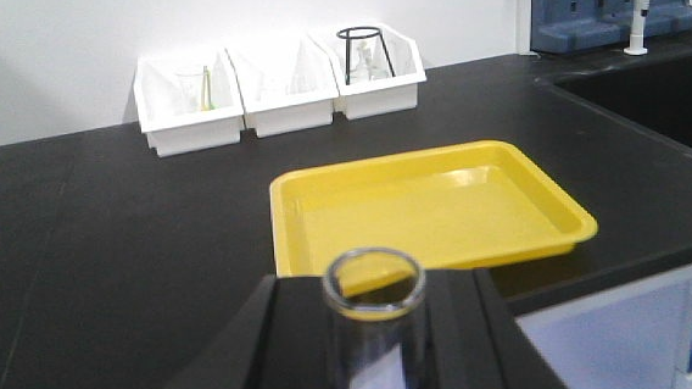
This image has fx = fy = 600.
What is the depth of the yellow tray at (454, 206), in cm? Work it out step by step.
Actual size ~ 33.5 cm
Opposite edges: (273, 227), (567, 194)
Apparent size = sqrt((567 - 273)**2 + (227 - 194)**2) = 296 px
Depth = focal length * actual size / apparent size = 600 * 33.5 / 296 = 67.9 cm
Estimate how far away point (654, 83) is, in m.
1.22
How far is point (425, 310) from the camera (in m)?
0.10
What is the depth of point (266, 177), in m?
0.87
